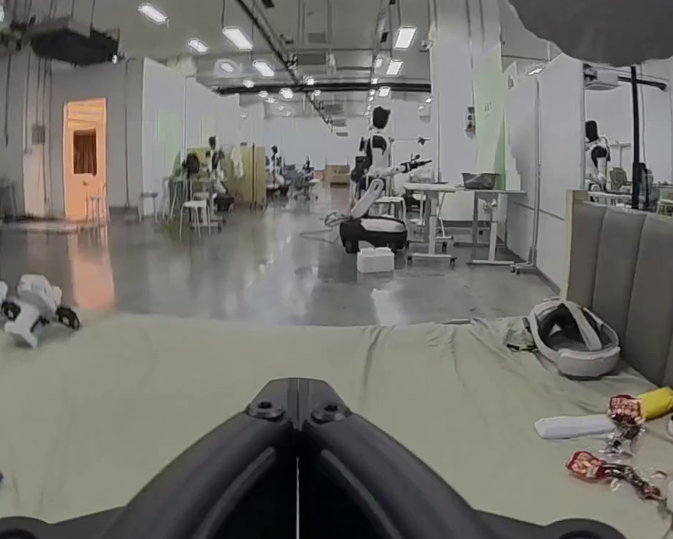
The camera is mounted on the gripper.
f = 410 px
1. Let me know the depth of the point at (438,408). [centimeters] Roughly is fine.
76 centimeters or so.
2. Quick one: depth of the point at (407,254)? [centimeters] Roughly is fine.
Somewhere near 412 centimeters.
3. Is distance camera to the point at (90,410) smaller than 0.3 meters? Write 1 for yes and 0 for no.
0
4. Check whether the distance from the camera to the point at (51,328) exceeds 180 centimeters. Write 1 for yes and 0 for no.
0
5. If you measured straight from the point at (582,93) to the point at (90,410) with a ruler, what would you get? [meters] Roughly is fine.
I get 3.00 meters.
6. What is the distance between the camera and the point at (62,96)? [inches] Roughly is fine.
246 inches or so.
